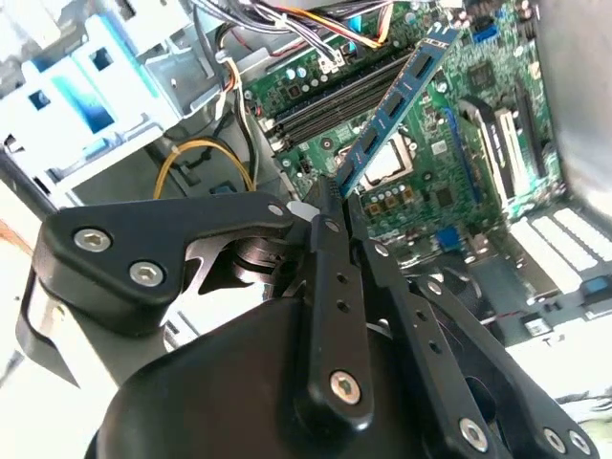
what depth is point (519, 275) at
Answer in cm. Around 33.8 centimetres
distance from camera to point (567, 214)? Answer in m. Around 0.369 metres
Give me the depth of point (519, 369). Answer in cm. Around 9.7 centimetres
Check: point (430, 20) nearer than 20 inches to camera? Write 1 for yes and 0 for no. 1
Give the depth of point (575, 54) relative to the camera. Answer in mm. Around 275 millimetres
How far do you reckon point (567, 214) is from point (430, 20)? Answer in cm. Around 23.0 centimetres
